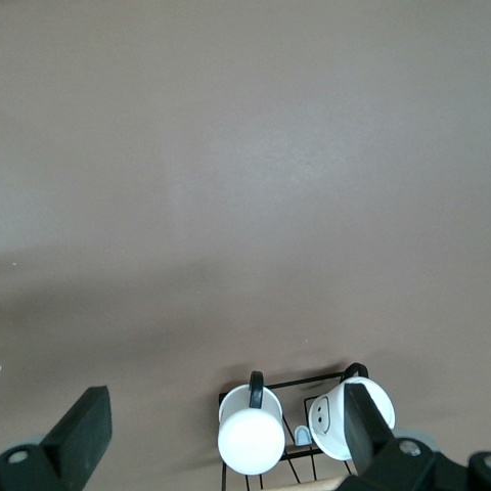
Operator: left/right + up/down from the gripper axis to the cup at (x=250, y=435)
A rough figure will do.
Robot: right: 1 cm and down: 22 cm
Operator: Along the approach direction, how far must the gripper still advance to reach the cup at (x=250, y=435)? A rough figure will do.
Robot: 32 cm
